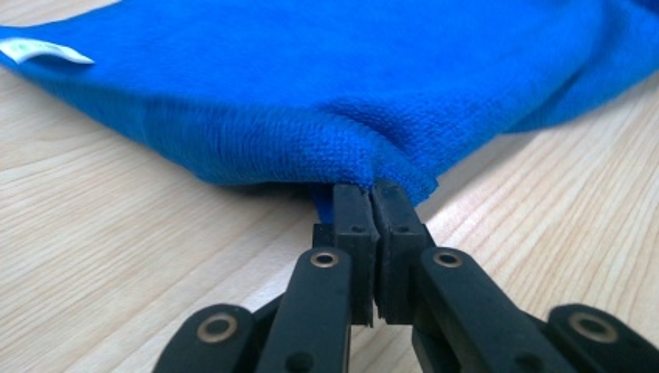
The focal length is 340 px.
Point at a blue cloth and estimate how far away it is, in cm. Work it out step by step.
Pixel: (417, 62)
Edge pixels: (64, 101), (606, 101)
Size in the image = 606 - 64 = 542 px
Physical size ≈ 26.9 cm
Depth = focal length * physical size / size in the image = 340 * 26.9 / 542 = 16.9 cm
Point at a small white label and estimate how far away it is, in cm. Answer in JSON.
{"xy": [20, 48], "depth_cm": 16.1}
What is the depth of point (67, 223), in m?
0.13
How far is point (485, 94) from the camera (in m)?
0.14
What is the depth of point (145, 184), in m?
0.14
